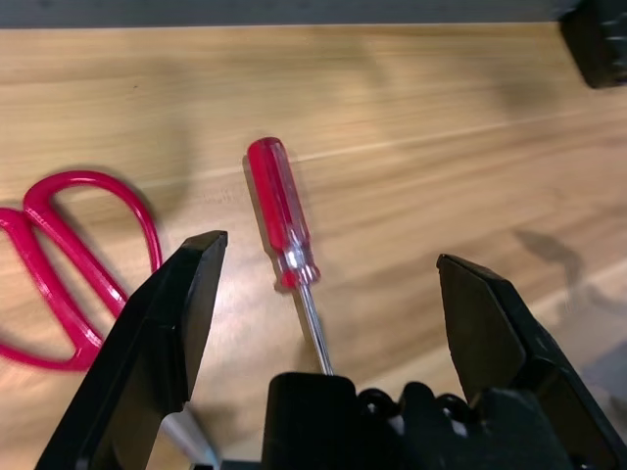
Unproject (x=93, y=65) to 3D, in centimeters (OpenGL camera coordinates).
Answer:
(-12.5, 10.0, -22.0)

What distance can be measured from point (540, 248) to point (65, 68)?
31.5cm

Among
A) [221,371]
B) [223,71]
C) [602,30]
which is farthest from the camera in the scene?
[602,30]

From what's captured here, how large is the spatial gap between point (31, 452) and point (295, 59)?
0.254 metres

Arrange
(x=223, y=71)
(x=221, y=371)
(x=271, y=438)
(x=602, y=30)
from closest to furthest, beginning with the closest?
(x=271, y=438) → (x=221, y=371) → (x=223, y=71) → (x=602, y=30)

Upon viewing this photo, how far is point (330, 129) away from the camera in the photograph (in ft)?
0.812

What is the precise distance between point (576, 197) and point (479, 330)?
246mm

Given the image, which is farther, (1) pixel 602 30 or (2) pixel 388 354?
(1) pixel 602 30

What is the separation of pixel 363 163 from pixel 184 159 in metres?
0.109

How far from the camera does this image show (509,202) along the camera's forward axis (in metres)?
0.265

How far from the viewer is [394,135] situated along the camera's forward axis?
0.847 feet

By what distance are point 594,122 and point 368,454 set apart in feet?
1.194

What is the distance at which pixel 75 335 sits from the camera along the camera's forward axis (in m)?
0.175

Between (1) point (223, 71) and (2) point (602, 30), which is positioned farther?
(2) point (602, 30)

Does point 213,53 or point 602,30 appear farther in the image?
point 602,30

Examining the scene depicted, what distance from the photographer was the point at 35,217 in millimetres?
179

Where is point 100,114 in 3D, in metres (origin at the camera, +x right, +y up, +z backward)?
(-0.117, 0.070, -0.214)

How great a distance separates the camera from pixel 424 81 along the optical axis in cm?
27.8

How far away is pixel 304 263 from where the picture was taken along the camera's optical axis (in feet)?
0.666

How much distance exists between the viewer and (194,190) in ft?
0.704

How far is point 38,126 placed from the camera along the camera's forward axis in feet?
0.666

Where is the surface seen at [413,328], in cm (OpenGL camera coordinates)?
(5.9, -5.2, -22.2)

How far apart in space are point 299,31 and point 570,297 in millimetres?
257
